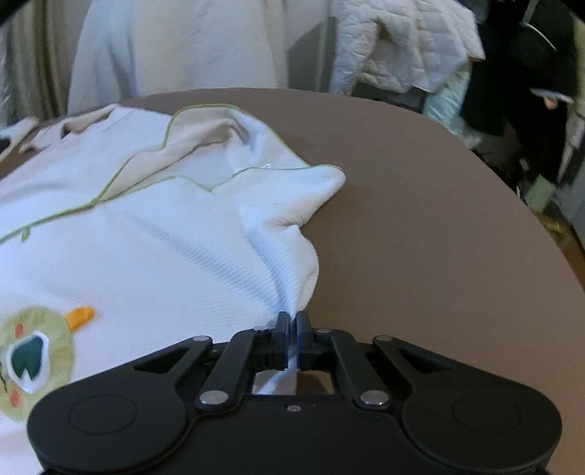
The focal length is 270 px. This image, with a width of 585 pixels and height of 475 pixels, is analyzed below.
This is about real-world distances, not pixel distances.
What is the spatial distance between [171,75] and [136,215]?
0.733m

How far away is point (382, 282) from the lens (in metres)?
0.189

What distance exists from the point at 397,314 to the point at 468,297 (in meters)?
0.073

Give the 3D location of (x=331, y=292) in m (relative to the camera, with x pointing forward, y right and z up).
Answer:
(0.180, 0.028, -0.027)

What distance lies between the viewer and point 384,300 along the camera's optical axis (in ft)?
0.582

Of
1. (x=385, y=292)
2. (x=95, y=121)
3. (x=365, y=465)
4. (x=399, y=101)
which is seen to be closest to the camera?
(x=365, y=465)

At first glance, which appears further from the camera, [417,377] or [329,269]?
[329,269]

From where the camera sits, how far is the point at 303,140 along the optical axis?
34.6 cm

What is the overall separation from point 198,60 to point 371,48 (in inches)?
22.24

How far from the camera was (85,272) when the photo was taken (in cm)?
14.4

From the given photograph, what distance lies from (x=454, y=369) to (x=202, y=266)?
0.453ft

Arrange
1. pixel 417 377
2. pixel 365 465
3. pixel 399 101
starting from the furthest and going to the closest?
pixel 399 101
pixel 417 377
pixel 365 465

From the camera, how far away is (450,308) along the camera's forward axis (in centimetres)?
17.4

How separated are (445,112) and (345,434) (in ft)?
3.534

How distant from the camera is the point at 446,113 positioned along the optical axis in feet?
2.559

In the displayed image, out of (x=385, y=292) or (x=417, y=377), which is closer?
(x=417, y=377)

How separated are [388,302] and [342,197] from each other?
121 mm

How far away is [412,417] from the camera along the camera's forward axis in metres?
0.046

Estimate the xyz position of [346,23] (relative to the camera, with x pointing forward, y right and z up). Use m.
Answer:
(0.638, 0.185, 0.752)

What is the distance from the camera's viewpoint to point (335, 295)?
179 millimetres

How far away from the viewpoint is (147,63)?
22.95 inches

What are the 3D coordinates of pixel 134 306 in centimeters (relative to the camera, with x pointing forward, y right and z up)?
(13.5, -8.8, -3.0)

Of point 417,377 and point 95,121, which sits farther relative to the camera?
point 95,121
